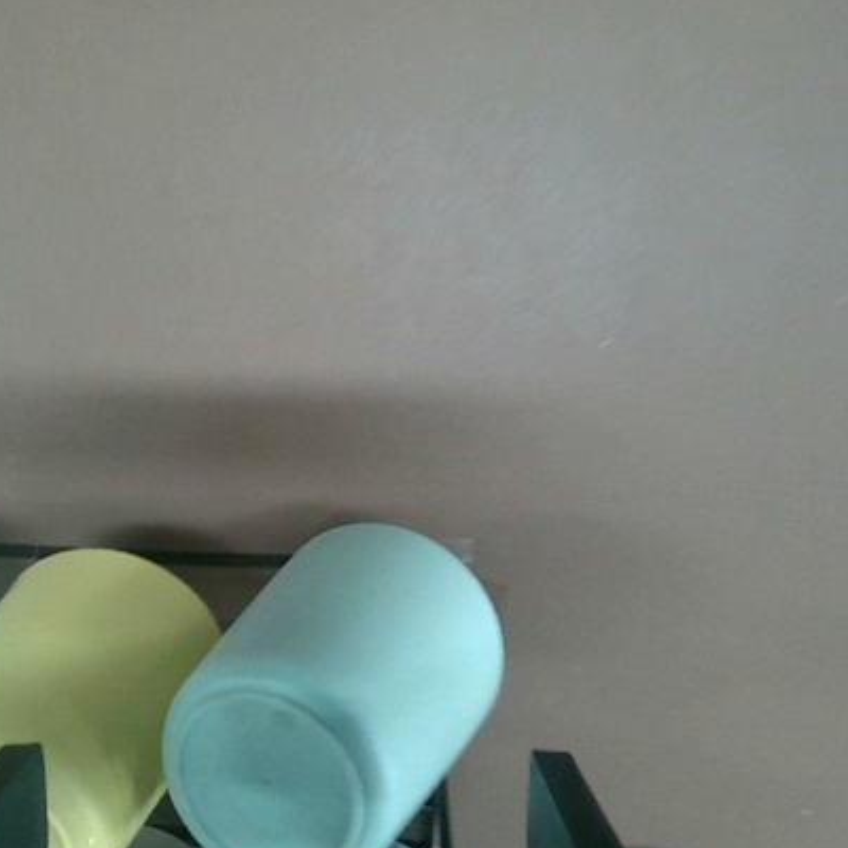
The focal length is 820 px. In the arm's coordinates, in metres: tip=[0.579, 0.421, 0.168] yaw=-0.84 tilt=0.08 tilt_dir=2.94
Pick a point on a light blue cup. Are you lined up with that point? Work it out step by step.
Light blue cup: pixel (331, 709)
Where the gripper would land: (303, 730)
Gap right in the image ~ 0.007 m
Gap up in the image ~ 0.005 m
Image right, in the arm's axes = (cos(yaw), sin(yaw)) = (cos(-0.84), sin(-0.84)) = (0.667, -0.745)
Image up, in the arm's axes = (-sin(yaw), cos(yaw)) = (0.745, 0.667)
Move = gap right * image right + gap up * image up = 0.007 * (0.667, -0.745) + 0.005 * (0.745, 0.667) = (0.008, -0.002) m
Goal = tip + move = (0.579, 0.421) + (0.008, -0.002) = (0.587, 0.419) m
Length of the move = sqrt(0.008**2 + (-0.002)**2) = 0.008 m
Lined up (within 0.02 m)? 0.008 < 0.02, so yes
